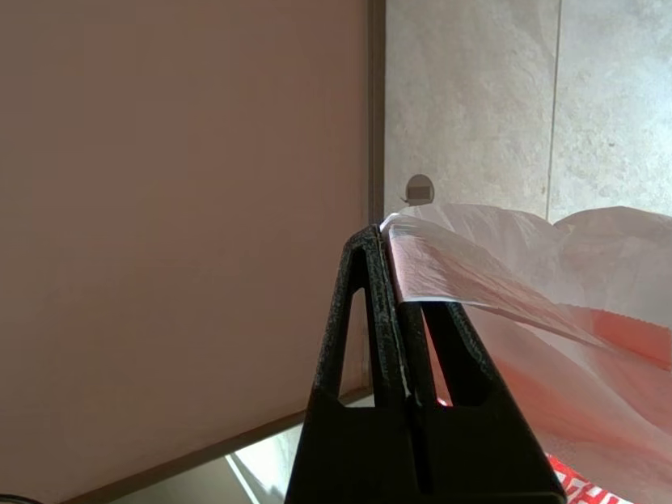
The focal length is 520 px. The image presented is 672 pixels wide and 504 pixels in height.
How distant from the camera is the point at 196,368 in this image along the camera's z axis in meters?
0.76

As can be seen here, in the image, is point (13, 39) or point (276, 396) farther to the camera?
point (276, 396)

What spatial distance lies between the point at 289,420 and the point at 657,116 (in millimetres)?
695

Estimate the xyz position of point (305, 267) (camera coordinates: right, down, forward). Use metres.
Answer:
(-0.052, 0.026, 0.870)

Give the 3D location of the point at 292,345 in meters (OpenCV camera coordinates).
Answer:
(-0.075, 0.157, 0.876)

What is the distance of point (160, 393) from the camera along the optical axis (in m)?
0.73

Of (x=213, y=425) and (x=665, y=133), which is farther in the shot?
(x=213, y=425)

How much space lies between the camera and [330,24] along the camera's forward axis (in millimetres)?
836

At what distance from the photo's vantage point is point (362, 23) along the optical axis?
876mm

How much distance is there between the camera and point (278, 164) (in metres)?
0.81

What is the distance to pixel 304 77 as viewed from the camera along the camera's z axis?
81.8 cm

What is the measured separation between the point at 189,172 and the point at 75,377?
29.8 cm

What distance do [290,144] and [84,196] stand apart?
31.2 centimetres

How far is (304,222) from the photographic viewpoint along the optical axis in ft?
2.81

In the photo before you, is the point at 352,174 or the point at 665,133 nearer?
the point at 665,133

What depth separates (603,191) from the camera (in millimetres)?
646

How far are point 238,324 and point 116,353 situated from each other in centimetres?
18.3

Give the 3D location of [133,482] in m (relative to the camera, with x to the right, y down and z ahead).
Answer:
(-0.278, 0.317, 0.715)

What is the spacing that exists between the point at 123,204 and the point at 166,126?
0.12m

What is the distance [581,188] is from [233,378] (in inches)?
22.17

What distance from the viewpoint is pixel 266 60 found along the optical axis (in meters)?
0.77
